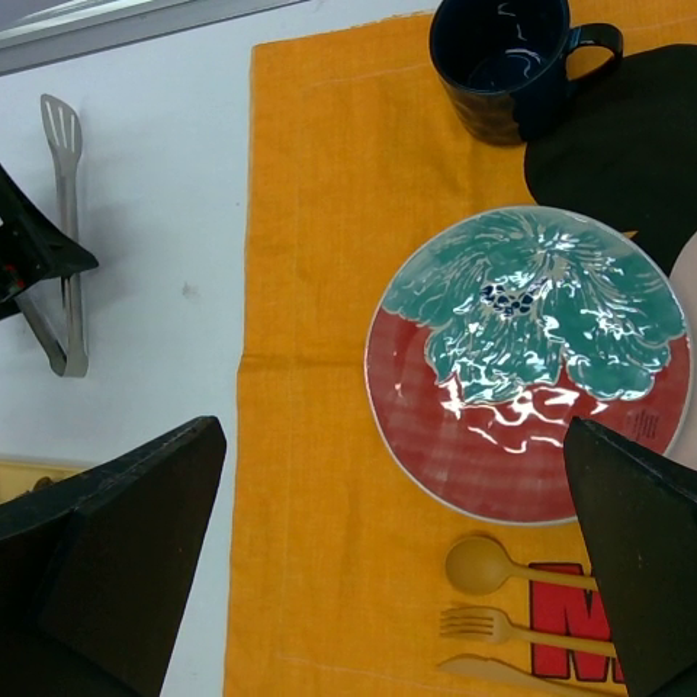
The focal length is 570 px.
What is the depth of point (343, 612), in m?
0.423
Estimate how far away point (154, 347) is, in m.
0.509
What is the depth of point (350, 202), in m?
0.467
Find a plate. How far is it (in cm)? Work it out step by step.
Location: (529, 320)
Edges: (394, 456), (656, 268)
Apparent size = sqrt((656 - 394)^2 + (456 - 268)^2) = 322 px
Real size: about 21.6 cm
Distance from the camera = focal length * real size / apparent size = 570 * 21.6 / 322 = 38.2 cm
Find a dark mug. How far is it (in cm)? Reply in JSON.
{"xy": [500, 51], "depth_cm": 43.3}
